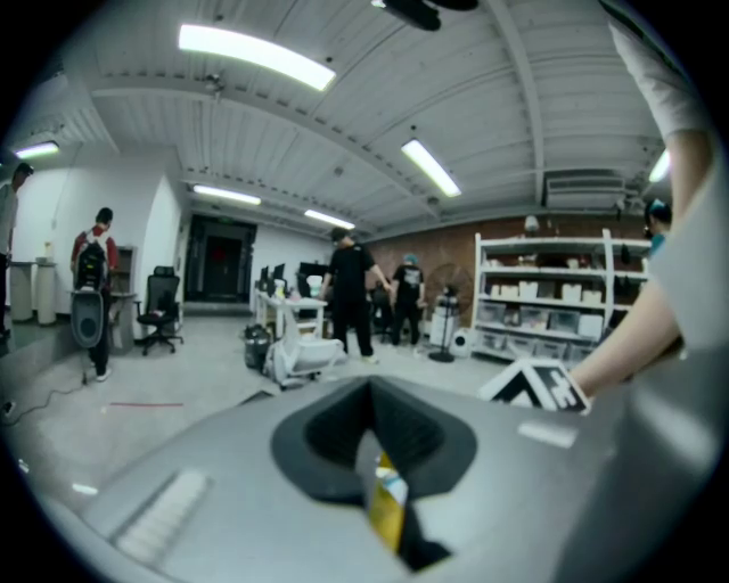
- Where along the depth axis is the point at <304, 289>, counting from the camera (metres)? Just the number.
= 2.9
- Depth of the point at <242, 387> from the viewer (metres)? Just the number.
= 1.3
- Which has the lower depth value, the point at <245, 255> or the point at <498, 276>?
= point at <498, 276>
